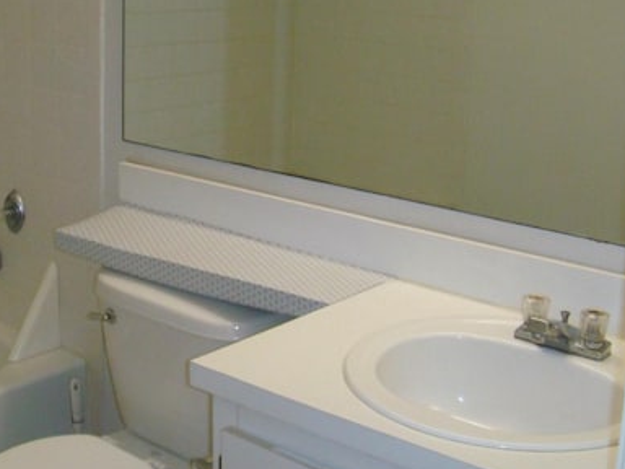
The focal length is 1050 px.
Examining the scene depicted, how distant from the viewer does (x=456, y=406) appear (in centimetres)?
176

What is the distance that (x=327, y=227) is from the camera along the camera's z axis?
2.07m

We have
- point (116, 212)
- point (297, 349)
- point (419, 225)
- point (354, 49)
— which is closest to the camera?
point (297, 349)

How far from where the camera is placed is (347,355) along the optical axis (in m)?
1.62

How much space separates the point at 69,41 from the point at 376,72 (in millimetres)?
896

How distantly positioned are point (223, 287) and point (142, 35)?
801mm

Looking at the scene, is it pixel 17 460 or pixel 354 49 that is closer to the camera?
pixel 17 460

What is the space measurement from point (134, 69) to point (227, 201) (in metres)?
0.47

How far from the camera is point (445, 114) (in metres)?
2.81

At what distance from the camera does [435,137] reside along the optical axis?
276 cm

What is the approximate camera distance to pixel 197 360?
5.29 ft

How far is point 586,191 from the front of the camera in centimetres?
229

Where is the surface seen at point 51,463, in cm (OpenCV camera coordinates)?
(-51, 44, 202)

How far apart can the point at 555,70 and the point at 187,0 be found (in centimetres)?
94

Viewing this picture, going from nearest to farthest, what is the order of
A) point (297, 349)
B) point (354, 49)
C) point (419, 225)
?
point (297, 349) → point (419, 225) → point (354, 49)

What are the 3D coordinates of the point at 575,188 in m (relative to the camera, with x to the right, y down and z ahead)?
(0.57, -0.10, 2.33)

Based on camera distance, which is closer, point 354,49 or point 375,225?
point 375,225

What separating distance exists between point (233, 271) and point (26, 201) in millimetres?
872

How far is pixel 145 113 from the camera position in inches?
97.3

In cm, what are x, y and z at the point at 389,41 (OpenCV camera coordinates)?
(21, -53, 290)

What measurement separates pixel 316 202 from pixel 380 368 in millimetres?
555

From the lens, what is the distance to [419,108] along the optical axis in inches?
112

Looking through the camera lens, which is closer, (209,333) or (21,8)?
(209,333)
